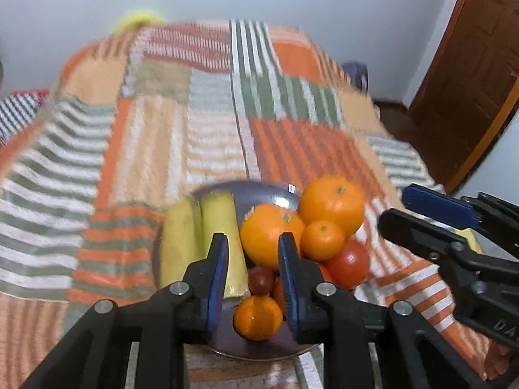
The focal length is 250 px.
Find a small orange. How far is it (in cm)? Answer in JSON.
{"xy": [257, 317], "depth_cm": 16.4}
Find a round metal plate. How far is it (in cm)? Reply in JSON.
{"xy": [267, 193], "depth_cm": 27.8}
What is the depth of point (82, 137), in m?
0.284
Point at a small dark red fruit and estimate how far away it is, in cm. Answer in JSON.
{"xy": [262, 280], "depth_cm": 18.6}
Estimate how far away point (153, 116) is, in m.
0.327
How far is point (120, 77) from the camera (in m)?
0.357
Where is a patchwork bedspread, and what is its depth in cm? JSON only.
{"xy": [156, 140], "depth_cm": 30.4}
